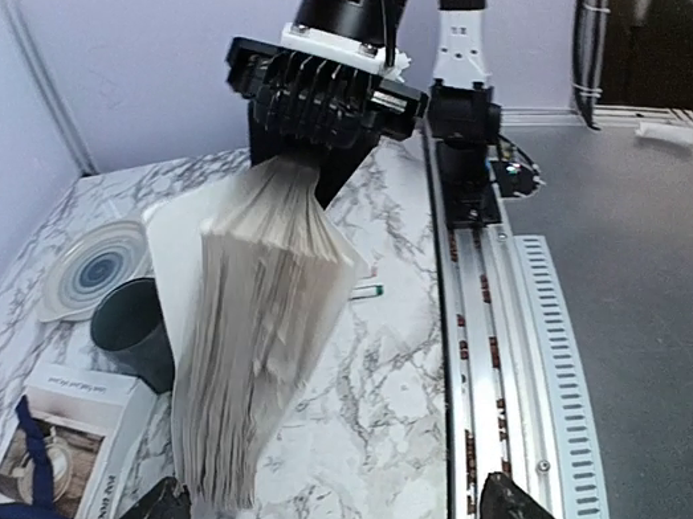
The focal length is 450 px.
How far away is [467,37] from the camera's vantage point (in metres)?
0.44

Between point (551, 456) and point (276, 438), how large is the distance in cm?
23.8

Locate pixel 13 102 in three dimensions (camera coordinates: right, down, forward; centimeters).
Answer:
(-63.5, -30.8, 65.8)

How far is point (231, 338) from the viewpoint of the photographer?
168mm

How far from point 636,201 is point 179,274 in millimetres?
586

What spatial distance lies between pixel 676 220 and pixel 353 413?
0.48m

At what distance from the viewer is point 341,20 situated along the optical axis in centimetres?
21.0

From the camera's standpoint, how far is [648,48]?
2032 mm

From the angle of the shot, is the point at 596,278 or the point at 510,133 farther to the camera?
the point at 510,133

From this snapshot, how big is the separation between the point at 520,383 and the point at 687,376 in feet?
0.58

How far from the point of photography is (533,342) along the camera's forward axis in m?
0.40

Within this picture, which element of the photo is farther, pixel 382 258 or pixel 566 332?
pixel 382 258

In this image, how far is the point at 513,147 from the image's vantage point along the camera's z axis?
0.63 metres

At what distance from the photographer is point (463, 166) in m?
0.55

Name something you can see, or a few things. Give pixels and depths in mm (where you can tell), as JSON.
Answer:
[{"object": "dark cup", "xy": [135, 327]}, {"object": "blue-ringed plate", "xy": [96, 268], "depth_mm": 571}, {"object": "white book", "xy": [255, 340]}]

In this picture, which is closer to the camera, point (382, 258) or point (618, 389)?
point (618, 389)

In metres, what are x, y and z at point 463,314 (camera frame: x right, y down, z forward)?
(0.119, 0.056, 0.443)

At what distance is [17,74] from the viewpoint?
660mm
